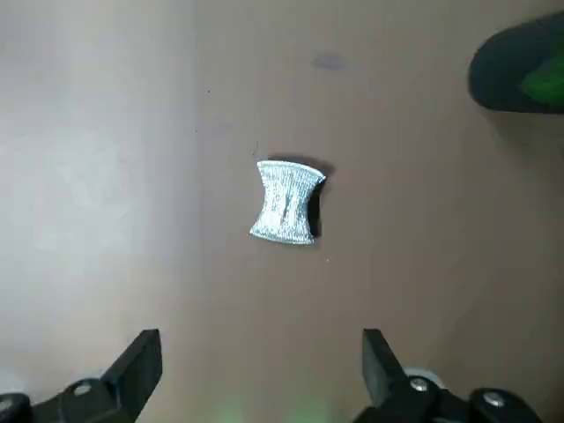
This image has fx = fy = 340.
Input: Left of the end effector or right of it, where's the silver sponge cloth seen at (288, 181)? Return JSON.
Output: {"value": "right"}
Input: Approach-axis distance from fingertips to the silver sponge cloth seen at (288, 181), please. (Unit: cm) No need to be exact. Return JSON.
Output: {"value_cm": 32}
